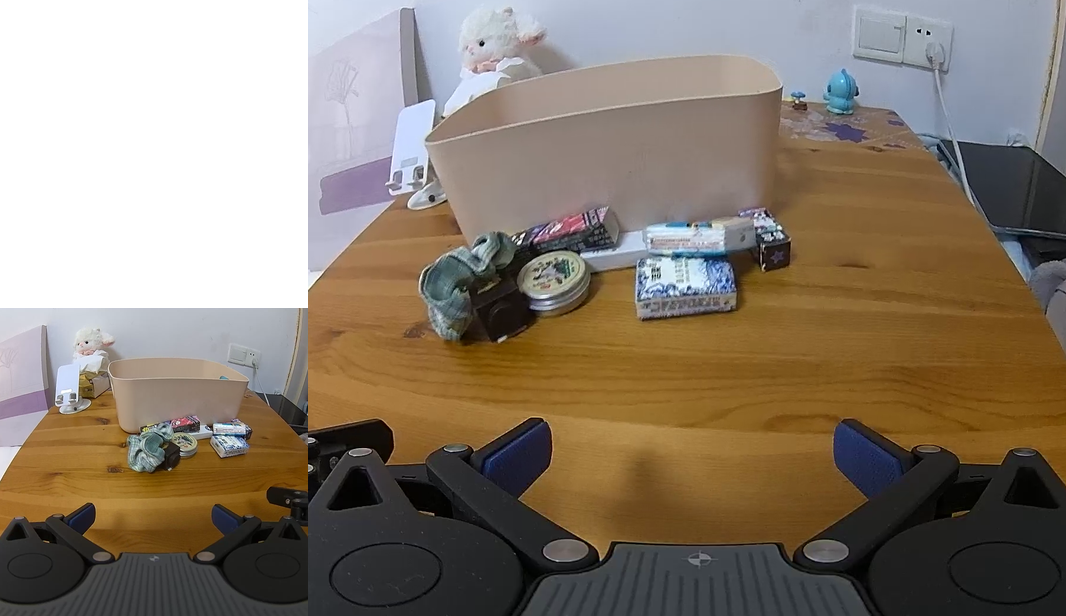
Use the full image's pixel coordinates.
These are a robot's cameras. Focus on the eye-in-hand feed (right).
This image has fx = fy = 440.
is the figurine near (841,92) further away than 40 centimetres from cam yes
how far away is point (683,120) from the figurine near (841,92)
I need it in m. 0.422 metres
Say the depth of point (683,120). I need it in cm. 27.9 centimetres
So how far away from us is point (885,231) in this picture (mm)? 345 millimetres
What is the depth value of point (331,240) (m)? 0.808 metres
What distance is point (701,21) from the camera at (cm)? 58.7 centimetres
